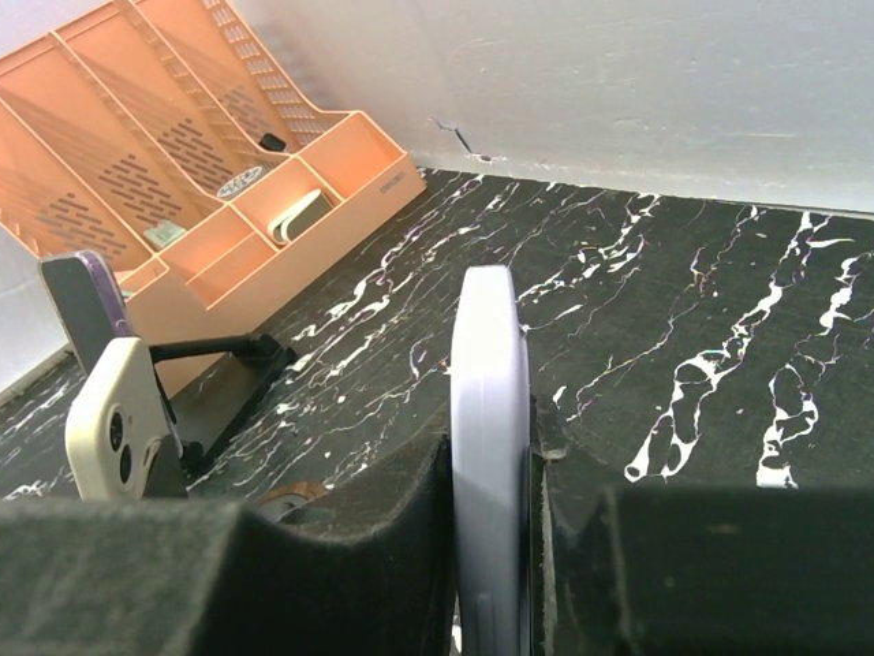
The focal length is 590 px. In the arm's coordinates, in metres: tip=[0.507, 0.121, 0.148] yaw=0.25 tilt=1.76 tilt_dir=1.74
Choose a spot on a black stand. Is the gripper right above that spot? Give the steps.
Black stand: at (209, 409)
Going straight down, the gripper lands at: (639, 628)
Offset right in the picture ≈ -0.308 m
Offset up in the picture ≈ 0.224 m
Picture right, in the arm's axes = (cos(yaw), sin(yaw)) = (cos(0.25), sin(0.25)) = (0.969, 0.247)
Picture up, in the arm's axes = (-sin(yaw), cos(yaw)) = (-0.247, 0.969)
Move = offset right * picture right + offset up * picture up = -0.308 * (0.969, 0.247) + 0.224 * (-0.247, 0.969) = (-0.354, 0.141) m
New position = tip + move = (0.507, 0.121) + (-0.354, 0.141) = (0.153, 0.262) m
Distance to move = sqrt((-0.354)^2 + 0.141^2) = 0.381 m
Lined up (within 0.02 m)? 0.381 >= 0.02, so no
